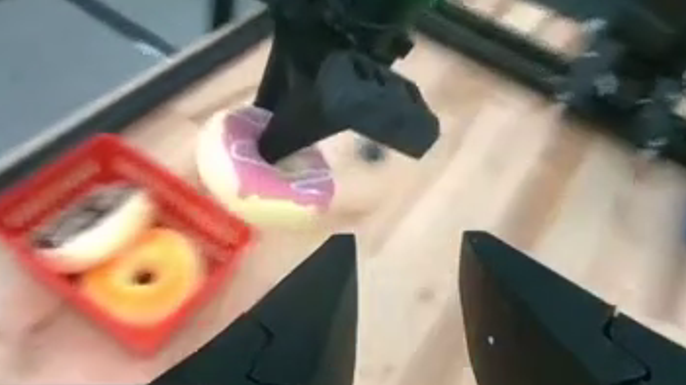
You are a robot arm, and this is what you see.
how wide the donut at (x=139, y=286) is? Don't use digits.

Seven centimetres

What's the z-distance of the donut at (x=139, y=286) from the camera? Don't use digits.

Forty-three centimetres

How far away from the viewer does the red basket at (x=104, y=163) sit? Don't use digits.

Forty-eight centimetres

